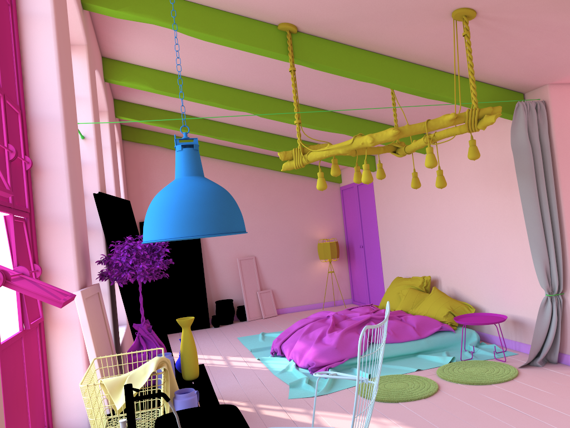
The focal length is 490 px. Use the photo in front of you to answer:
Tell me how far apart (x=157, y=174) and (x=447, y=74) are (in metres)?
6.41

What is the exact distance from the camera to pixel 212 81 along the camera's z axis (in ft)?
21.4

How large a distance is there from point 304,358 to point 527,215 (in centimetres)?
300

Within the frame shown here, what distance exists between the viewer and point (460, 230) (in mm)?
6781

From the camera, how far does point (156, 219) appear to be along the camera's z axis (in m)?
2.30

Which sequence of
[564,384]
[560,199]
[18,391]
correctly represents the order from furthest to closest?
[560,199] → [564,384] → [18,391]

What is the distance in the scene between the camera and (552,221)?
509 centimetres

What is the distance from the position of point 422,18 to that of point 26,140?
3.26 meters

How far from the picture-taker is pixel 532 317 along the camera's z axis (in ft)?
18.4

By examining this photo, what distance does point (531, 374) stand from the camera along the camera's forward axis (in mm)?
5016

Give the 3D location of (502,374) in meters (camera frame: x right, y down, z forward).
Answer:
(2.22, 1.57, 5.03)

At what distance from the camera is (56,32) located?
282 centimetres

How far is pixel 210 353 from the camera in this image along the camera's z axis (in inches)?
293

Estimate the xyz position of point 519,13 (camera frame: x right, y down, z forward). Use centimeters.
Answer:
(186, -164, 393)

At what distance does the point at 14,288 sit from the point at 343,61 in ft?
12.5

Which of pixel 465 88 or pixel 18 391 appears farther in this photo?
pixel 465 88

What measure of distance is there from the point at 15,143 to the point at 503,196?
17.1 feet

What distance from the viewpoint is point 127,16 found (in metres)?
4.43

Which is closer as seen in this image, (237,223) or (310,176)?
(237,223)

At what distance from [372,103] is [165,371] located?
506 centimetres

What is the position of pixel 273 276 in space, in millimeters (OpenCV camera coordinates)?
(-241, 1201, 10412)

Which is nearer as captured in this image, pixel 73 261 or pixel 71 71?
pixel 73 261

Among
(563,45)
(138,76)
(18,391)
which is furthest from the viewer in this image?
(138,76)
